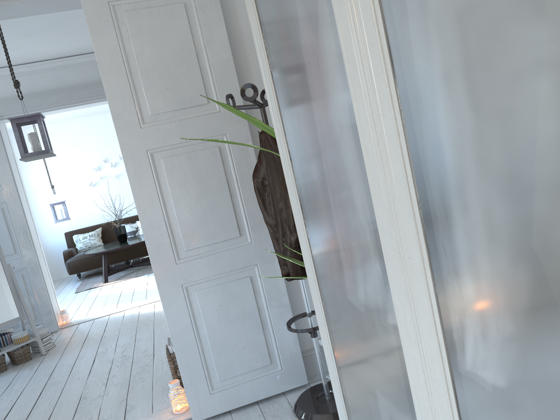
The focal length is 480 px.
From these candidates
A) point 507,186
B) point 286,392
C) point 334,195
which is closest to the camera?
point 507,186

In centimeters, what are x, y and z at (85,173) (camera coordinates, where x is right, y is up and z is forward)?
(-361, 85, 902)

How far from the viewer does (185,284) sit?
2.56m

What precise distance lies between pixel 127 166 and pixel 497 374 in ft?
6.97

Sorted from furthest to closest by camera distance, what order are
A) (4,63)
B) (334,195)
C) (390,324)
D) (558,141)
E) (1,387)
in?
(4,63), (1,387), (334,195), (390,324), (558,141)

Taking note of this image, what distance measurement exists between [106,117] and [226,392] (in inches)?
299

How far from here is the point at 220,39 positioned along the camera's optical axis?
2.51 meters

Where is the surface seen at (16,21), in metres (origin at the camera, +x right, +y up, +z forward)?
(-2.09, 1.57, 3.85)

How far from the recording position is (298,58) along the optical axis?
3.41 metres

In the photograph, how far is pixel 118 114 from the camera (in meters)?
2.41

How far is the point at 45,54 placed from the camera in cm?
486

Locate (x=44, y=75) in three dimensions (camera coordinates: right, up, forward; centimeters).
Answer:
(-250, 152, 513)

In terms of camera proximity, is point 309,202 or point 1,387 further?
point 1,387

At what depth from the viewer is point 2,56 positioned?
4.60 metres

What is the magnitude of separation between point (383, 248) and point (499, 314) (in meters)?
2.12

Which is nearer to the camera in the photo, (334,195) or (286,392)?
(286,392)

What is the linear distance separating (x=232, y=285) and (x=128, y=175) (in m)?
0.79

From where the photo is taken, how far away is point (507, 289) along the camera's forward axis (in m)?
2.50

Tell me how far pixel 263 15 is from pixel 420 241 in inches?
130

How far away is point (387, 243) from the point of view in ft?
2.11

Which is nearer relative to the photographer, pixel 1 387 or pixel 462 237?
pixel 462 237

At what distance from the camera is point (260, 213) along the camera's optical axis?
2.62 m

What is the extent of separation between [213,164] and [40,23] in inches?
102
